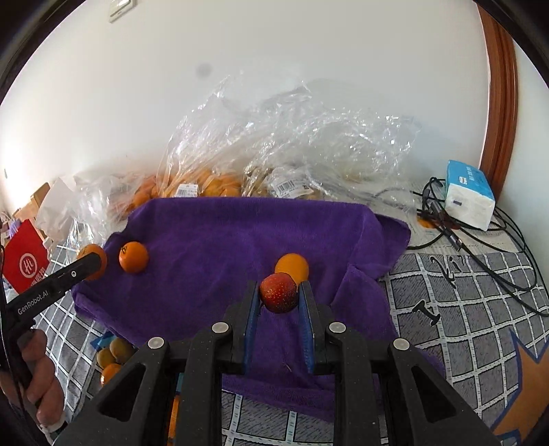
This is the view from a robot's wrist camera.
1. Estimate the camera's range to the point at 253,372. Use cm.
Estimated at 14 centimeters.
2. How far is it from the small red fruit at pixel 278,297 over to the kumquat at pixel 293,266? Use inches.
approx 3 inches
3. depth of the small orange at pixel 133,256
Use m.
0.21 meters from the camera.
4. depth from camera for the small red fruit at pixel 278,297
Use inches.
Looks like 4 inches.
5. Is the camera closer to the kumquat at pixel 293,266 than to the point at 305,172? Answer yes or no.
Yes
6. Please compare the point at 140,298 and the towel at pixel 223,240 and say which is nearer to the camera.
Should be the point at 140,298.
